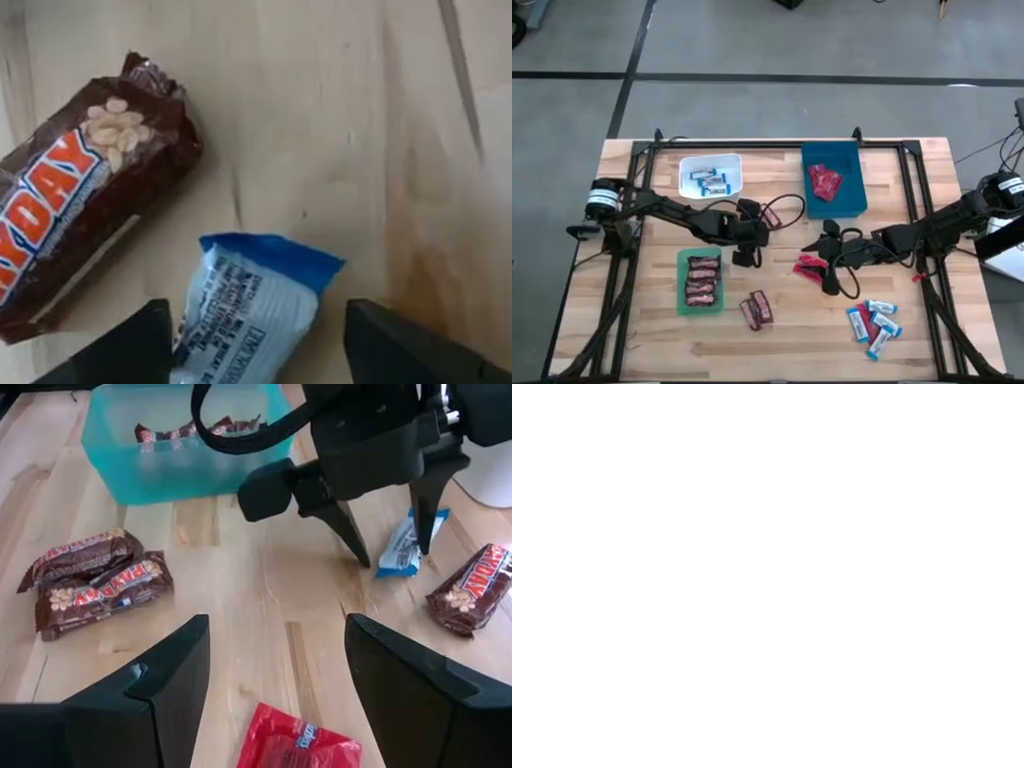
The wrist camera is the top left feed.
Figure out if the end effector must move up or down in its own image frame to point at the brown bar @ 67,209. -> Up
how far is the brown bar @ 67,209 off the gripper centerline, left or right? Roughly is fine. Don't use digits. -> Two inches left
